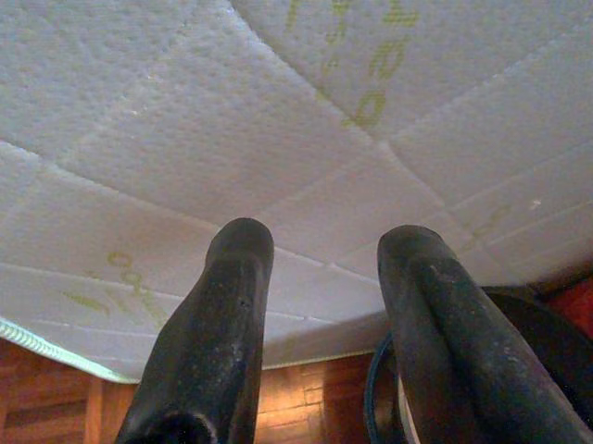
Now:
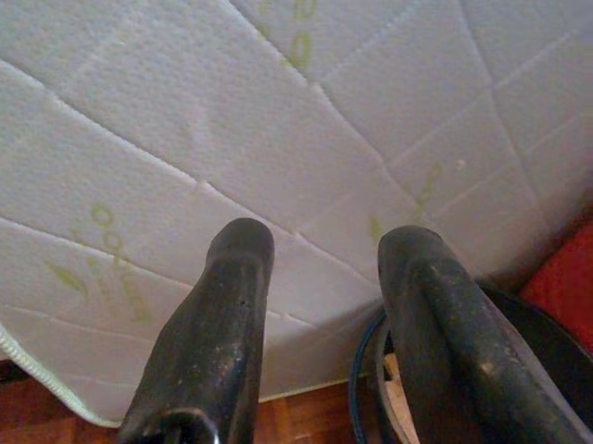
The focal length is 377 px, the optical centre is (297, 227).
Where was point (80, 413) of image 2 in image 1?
[107, 378]
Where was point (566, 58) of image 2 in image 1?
out of view
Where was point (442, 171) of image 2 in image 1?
[510, 210]
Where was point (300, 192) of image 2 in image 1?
[343, 234]
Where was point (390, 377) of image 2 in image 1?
hidden
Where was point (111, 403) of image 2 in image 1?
[136, 371]
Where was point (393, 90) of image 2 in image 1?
[478, 143]
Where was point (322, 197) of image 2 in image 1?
[367, 236]
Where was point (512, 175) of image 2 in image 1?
[591, 209]
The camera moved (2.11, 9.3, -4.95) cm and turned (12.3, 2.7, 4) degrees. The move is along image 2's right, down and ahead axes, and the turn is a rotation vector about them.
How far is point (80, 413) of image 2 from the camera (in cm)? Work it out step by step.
Same point in image 1: (107, 378)
Lens distortion: small
Corrected for the turn = (107, 378) rotated by (-12.3, -2.7, -4) degrees = (74, 505)
Shift in y = 505 − 413 = 92 px
Pixels from centre = 505 − 227 = 278 px
Depth = (focal length × move down − pixels from centre × move ahead) ÷ shift = (377 × 9.3 − 278 × (-4.95)) ÷ 92 = (3506.1 − (-1376.1)) ÷ 92 = 4882.2 ÷ 92 = 53.1 cm
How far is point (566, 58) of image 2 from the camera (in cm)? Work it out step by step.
Same point in image 1: out of view, so can't triangulate
Depth ≈ 29.4 cm
